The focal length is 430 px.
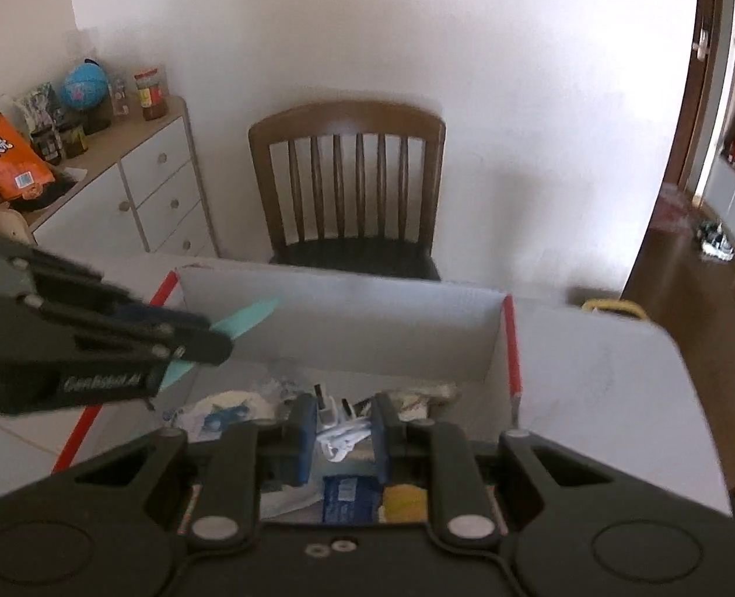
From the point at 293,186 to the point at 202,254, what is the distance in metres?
0.396

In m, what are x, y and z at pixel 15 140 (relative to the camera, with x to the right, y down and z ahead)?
(-0.582, -0.267, 0.512)

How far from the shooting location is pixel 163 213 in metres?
1.013

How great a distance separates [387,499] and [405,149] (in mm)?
884

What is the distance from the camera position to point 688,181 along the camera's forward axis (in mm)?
2289

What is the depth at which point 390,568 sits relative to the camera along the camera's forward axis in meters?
0.049

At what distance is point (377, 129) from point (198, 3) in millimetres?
564

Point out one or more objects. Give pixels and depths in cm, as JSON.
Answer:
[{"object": "stick", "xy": [250, 314], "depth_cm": 23.4}, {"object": "tabletop", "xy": [605, 369], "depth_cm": 39.3}, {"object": "blue packet", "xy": [348, 494], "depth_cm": 29.4}]

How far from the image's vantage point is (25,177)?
22.90 inches

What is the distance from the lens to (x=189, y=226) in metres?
1.155

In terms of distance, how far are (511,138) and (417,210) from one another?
0.305 metres

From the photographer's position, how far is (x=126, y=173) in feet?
2.762

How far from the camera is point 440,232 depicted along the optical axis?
3.890ft

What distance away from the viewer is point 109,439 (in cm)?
25.6

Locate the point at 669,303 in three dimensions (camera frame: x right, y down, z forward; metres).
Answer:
(1.364, 0.017, 1.612)

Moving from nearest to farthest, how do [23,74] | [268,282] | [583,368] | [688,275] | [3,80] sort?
[268,282] < [583,368] < [3,80] < [23,74] < [688,275]

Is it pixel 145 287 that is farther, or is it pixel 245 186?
pixel 245 186

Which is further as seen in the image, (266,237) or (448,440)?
(266,237)
